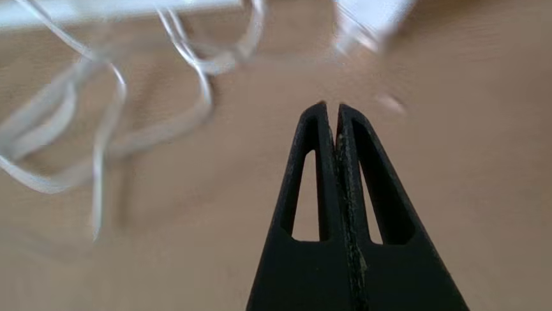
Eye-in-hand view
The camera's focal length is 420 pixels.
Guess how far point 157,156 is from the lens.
21.2 centimetres

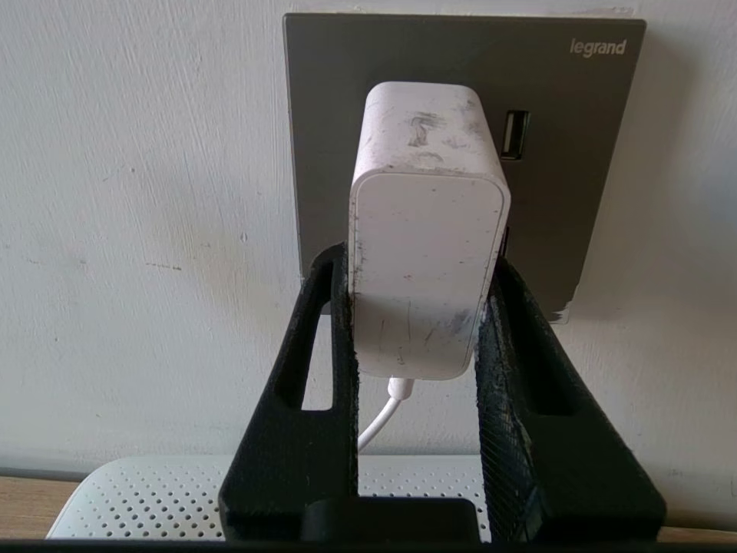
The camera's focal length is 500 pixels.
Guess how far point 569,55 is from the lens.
13.0 centimetres

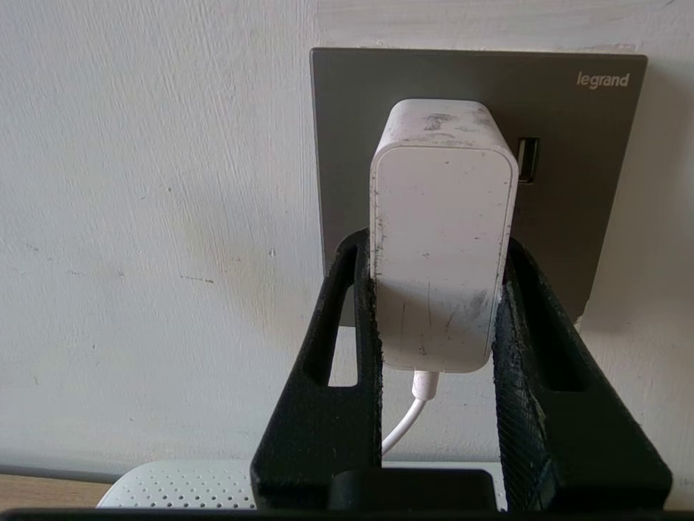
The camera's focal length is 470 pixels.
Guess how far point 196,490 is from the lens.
20.2 centimetres

